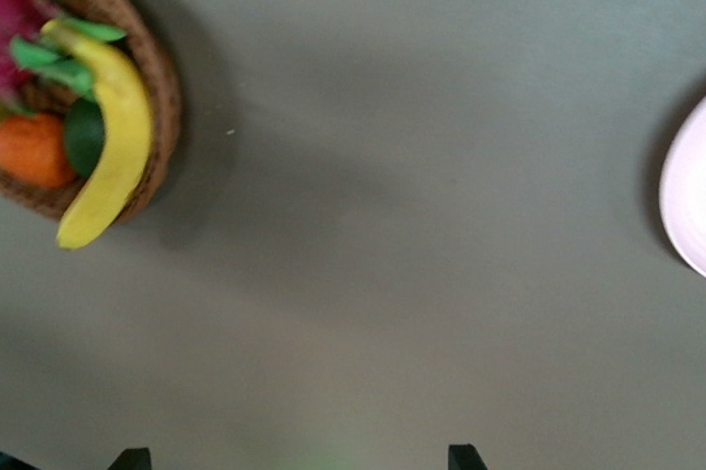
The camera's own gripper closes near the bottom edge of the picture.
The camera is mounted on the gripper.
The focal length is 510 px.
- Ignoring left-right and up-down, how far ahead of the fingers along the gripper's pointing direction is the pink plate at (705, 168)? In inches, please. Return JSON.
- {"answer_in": 9.0}
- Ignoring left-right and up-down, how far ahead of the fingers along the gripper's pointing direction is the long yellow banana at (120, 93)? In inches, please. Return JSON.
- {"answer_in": 9.7}
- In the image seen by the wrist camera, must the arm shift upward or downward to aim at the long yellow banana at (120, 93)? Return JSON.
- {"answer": "up"}
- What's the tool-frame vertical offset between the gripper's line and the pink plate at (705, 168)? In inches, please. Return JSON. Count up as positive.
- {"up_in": 4.4}
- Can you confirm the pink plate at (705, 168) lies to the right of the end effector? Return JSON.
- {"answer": true}
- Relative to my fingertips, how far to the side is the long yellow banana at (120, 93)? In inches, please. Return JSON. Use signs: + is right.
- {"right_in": -6.0}
